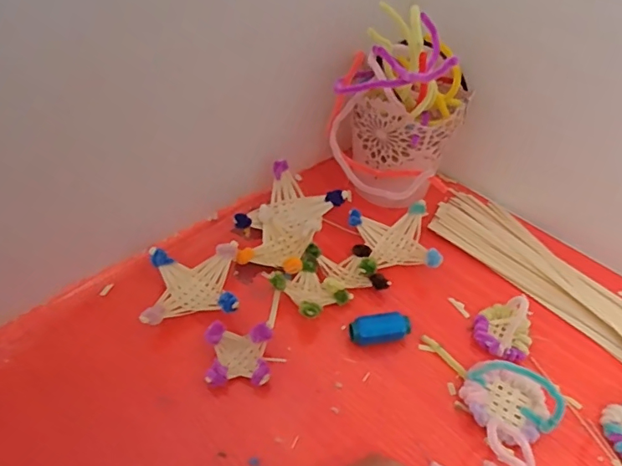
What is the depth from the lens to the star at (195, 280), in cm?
47.0
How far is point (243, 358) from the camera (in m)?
0.41
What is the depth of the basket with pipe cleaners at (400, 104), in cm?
51.8
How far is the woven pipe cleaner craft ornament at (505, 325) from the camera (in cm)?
45.9
